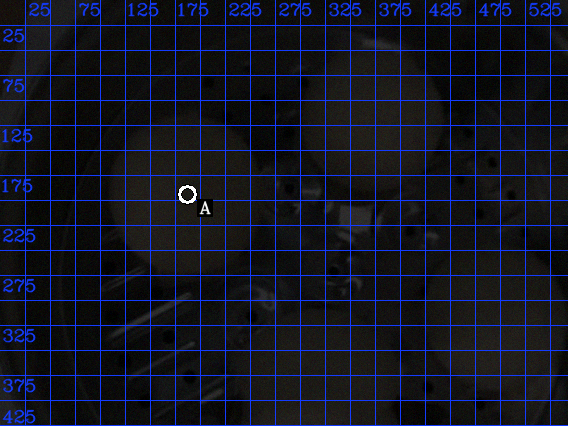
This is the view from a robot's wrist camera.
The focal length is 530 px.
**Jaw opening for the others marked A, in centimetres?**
7.0

